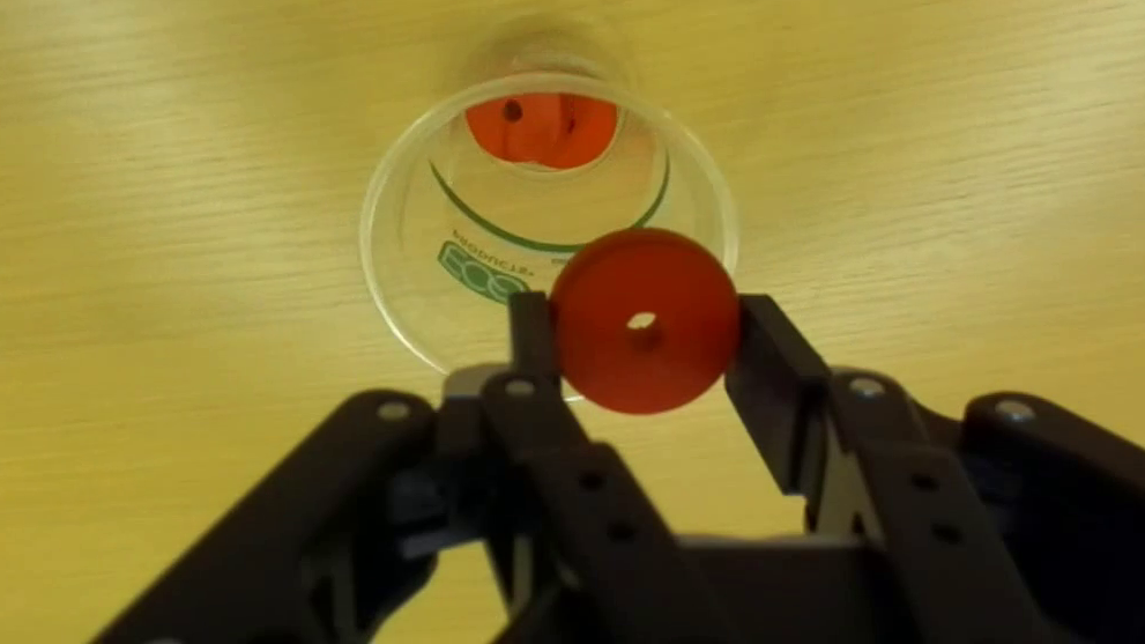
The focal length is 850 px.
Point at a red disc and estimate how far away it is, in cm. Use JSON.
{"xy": [648, 274], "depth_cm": 16.0}
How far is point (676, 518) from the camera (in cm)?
41.0
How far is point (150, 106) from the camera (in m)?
0.316
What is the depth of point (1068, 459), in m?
0.108
